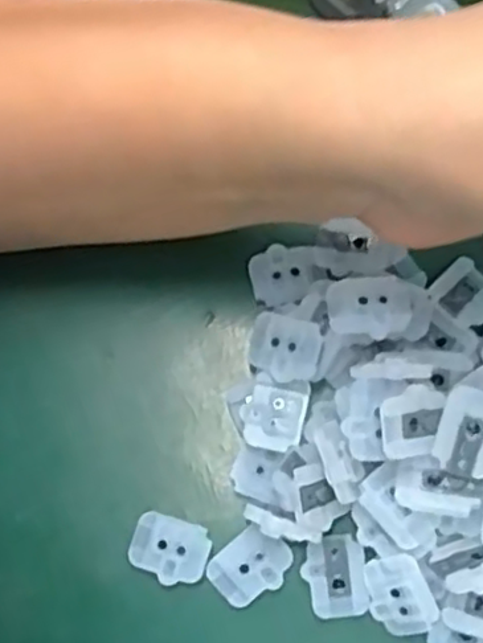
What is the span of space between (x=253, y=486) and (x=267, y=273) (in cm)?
6.1

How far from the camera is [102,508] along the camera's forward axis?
0.22 m

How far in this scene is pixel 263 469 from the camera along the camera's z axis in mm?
215

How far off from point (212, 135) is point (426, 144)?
45mm

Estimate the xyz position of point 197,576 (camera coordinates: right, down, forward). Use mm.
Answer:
(-12, 68, 209)

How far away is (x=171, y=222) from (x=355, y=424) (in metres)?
0.07

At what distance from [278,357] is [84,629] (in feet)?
0.30

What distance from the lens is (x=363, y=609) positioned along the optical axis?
204 millimetres

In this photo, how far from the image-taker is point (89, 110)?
0.587ft

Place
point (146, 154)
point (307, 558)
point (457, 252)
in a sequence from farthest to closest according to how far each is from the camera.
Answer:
point (457, 252) > point (307, 558) > point (146, 154)

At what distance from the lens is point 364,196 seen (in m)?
0.18

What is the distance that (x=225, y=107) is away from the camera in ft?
0.56

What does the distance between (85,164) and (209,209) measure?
0.03 meters

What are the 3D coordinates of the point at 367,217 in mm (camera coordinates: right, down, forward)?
(29, -24, 191)

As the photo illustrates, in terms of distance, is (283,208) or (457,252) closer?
(283,208)

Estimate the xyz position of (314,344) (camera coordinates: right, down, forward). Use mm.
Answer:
(19, 6, 213)

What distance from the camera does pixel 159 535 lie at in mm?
212

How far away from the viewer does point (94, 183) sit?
0.19 metres

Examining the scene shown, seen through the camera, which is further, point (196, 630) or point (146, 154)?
point (196, 630)

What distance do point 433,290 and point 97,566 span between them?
0.12 meters

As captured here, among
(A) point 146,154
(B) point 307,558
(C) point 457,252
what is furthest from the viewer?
(C) point 457,252

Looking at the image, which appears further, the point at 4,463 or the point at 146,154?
the point at 4,463

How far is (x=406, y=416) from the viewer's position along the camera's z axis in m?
0.20
